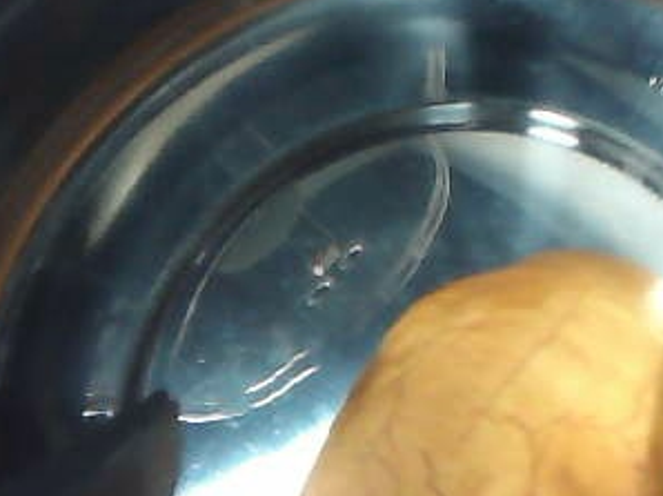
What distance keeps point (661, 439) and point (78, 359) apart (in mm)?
118

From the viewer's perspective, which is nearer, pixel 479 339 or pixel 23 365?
pixel 479 339

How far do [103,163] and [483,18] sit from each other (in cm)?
7.7

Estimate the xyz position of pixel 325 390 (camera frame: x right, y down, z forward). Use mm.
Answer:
(-1, 28, 201)

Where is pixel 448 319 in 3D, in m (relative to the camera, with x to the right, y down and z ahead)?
(0.016, 0.010, 0.140)

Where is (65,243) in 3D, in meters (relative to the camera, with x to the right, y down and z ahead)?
(-0.050, -0.001, 0.200)

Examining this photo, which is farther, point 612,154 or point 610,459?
point 612,154

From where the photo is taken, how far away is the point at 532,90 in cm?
19.2

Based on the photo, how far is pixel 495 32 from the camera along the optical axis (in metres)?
0.186

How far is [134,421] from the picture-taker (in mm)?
120

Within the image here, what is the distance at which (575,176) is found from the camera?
19.6 cm

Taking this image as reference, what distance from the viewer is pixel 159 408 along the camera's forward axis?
0.124m

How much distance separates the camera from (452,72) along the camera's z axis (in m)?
0.194

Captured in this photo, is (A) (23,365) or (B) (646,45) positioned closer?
(B) (646,45)

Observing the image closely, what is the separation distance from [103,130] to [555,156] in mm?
87

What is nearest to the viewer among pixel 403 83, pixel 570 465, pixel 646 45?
pixel 570 465

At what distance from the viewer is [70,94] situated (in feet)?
0.604

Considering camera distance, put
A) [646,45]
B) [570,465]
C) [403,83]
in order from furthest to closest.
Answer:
[403,83] → [646,45] → [570,465]

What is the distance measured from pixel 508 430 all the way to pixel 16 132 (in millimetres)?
102

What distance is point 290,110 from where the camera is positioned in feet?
0.662

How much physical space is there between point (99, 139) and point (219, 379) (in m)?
0.052

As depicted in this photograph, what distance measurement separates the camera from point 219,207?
207 millimetres

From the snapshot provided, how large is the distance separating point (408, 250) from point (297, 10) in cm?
5.2
